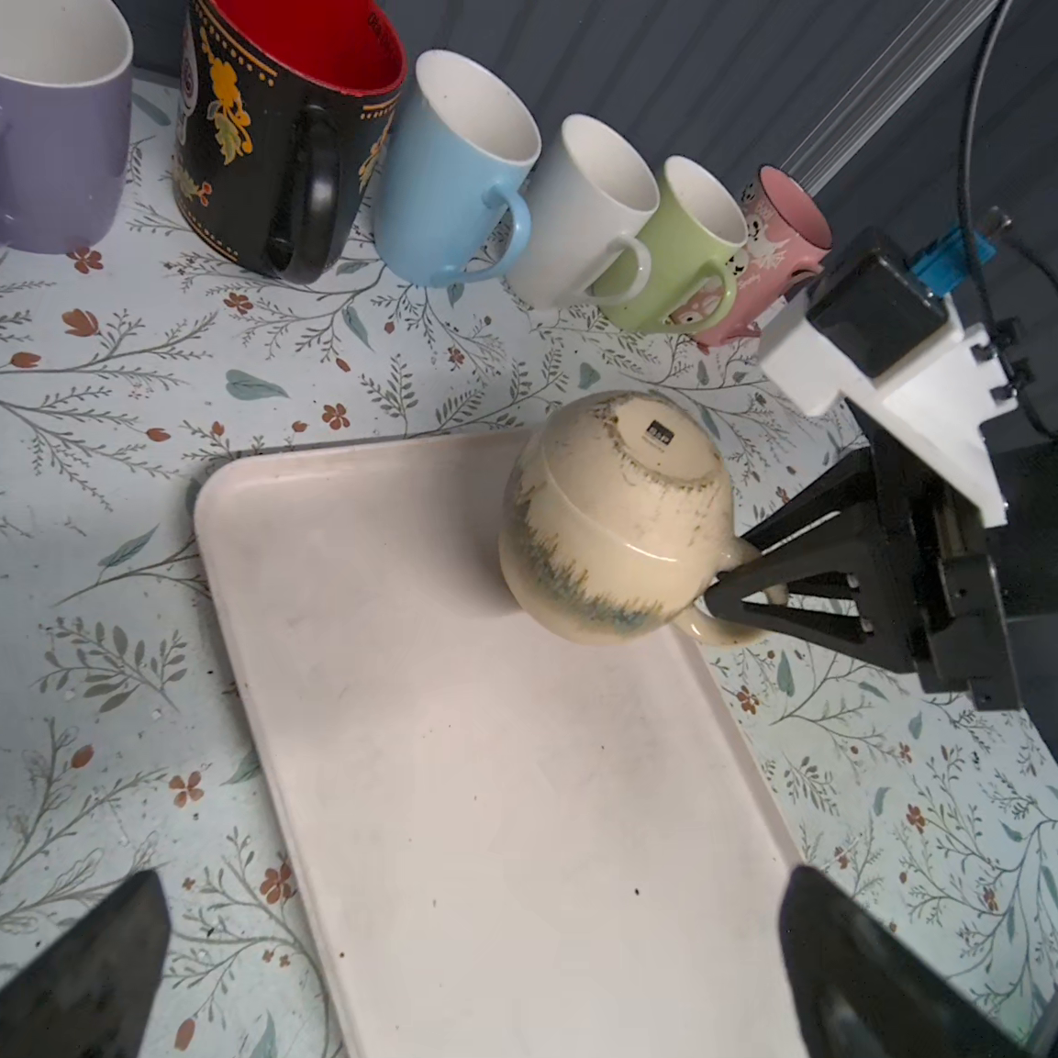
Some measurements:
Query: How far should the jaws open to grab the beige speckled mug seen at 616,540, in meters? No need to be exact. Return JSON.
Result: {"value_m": 0.10}
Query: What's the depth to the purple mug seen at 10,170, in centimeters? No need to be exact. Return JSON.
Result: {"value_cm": 26}
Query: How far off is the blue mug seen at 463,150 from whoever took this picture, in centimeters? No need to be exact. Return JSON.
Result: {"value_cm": 34}
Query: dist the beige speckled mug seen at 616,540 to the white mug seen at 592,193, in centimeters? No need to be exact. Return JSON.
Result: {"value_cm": 26}
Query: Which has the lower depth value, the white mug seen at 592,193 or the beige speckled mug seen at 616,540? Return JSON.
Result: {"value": "beige speckled mug"}
